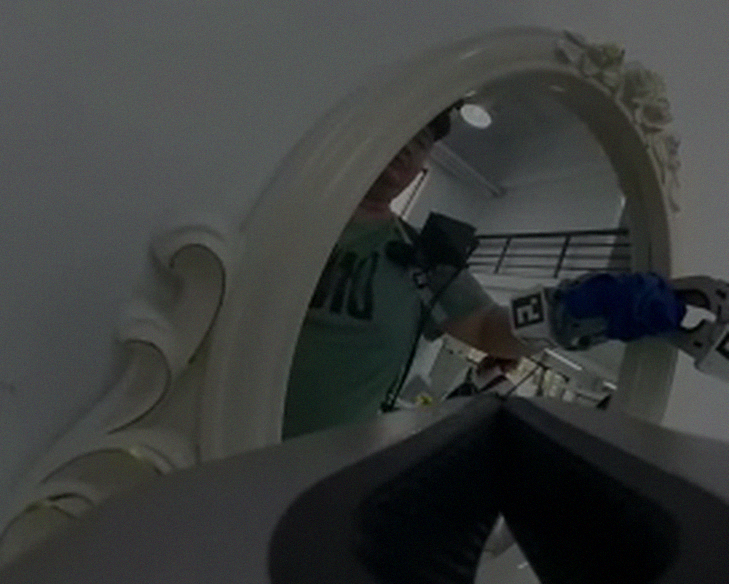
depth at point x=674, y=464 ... 6.4 centimeters
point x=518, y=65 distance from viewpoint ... 30.5 centimeters
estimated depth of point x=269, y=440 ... 26.2 centimeters
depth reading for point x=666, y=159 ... 40.0 centimeters
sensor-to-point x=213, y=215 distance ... 25.0 centimeters
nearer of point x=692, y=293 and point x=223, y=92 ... Point x=223, y=92
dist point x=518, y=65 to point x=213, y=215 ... 27.9 centimeters
